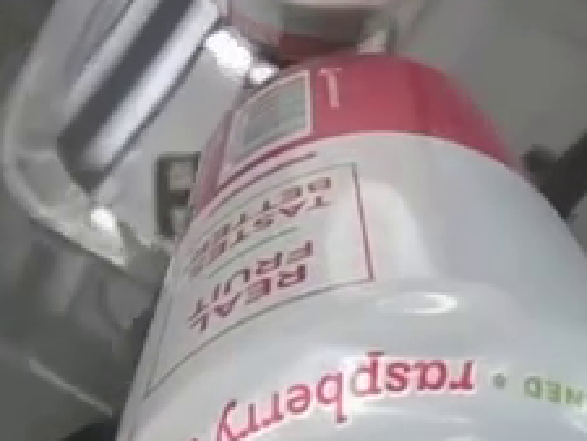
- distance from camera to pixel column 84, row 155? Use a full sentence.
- Pixel column 84, row 155 appears at a camera distance of 275 millimeters.
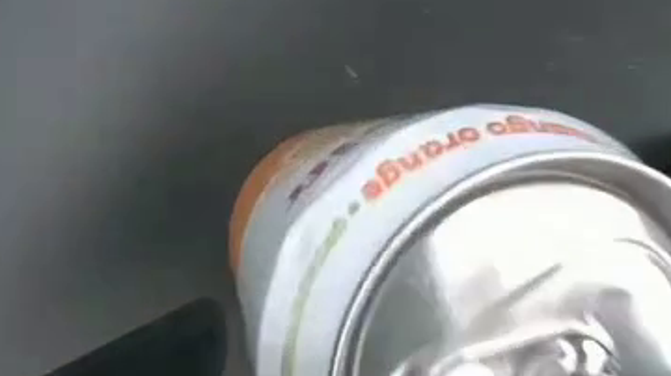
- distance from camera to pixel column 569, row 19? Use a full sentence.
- Pixel column 569, row 19 appears at a camera distance of 197 millimeters.
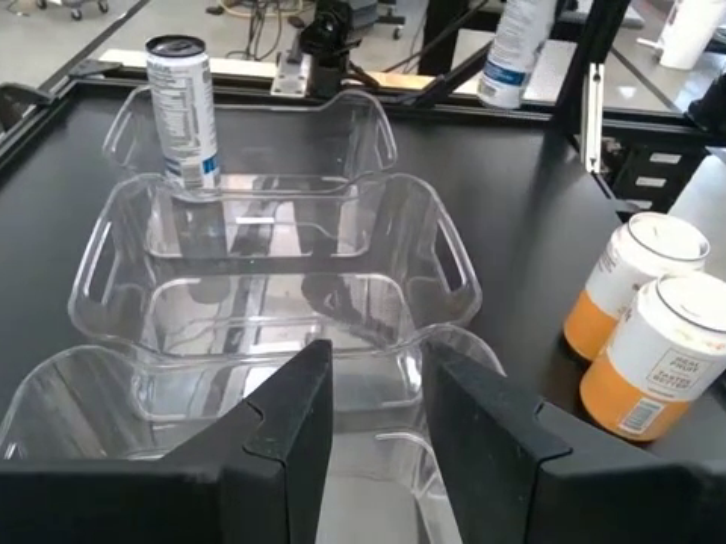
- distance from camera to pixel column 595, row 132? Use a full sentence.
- Pixel column 595, row 132 appears at a camera distance of 687 millimeters.
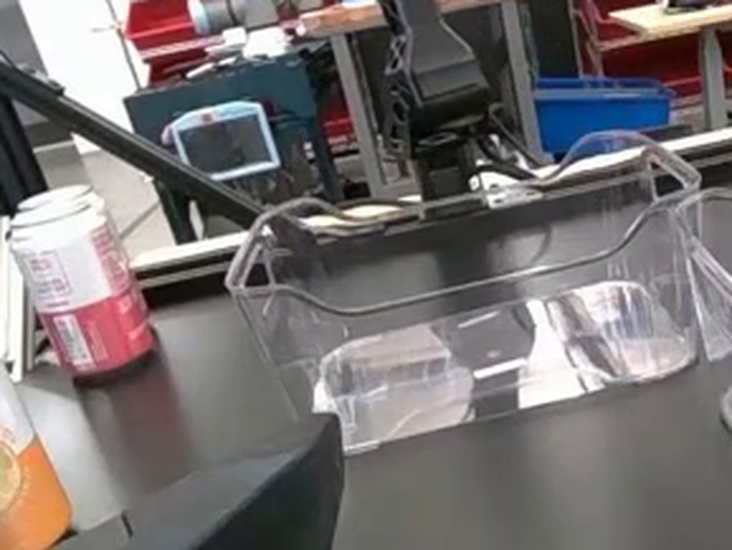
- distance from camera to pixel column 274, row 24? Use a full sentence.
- Pixel column 274, row 24 appears at a camera distance of 3035 millimeters.
